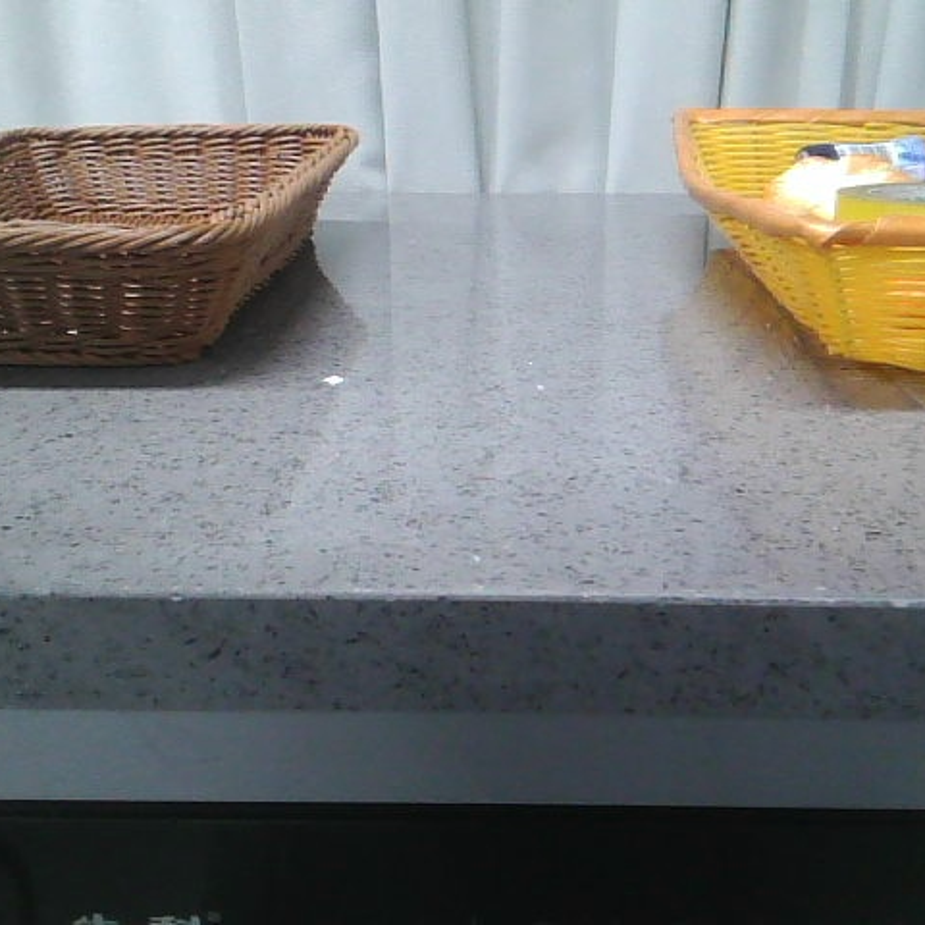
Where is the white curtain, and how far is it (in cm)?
(436, 97), 80.0 cm
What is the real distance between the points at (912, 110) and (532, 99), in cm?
31.9
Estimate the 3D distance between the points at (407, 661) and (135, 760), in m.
0.105
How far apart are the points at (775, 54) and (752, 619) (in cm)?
68.8
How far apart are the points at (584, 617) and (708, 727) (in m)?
0.070
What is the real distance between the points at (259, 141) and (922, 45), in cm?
54.2
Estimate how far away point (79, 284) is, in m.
0.370
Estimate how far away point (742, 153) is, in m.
0.674
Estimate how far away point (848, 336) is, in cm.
36.8
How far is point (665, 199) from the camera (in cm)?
83.3
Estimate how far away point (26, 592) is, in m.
0.253
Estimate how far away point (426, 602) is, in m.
0.252
